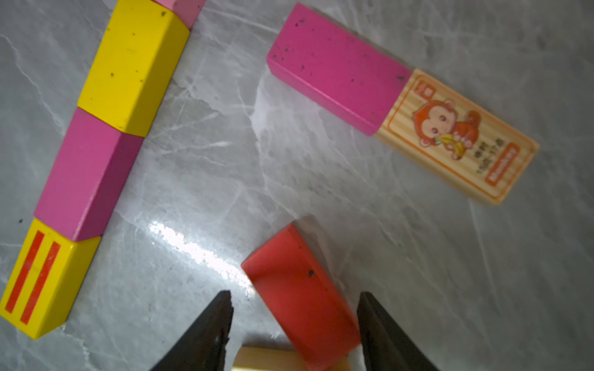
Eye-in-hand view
Q1. Camera-to-monkey-print block at column 457, row 135 range? No need to be exact.
A1. Roughly 90 mm

Q2. Could you estimate how far the magenta block at column 334, row 68 is from the camera? No need to be exact.
A2. Roughly 94 mm

Q3. Distance, the surface at column 206, row 357 to the monkey-print block at column 457, row 135? No need to be exact.
A3. Roughly 127 mm

Q4. camera to the tilted red block at column 299, row 282 distance pls
No need to be exact.
A4. Roughly 96 mm

Q5. depth from camera for the surface at column 499, row 248
No need to be exact.
A5. Roughly 102 mm

Q6. Work out how far the surface at column 335, row 185 is from the camera's viewpoint. No need to be exact.
A6. Roughly 110 mm

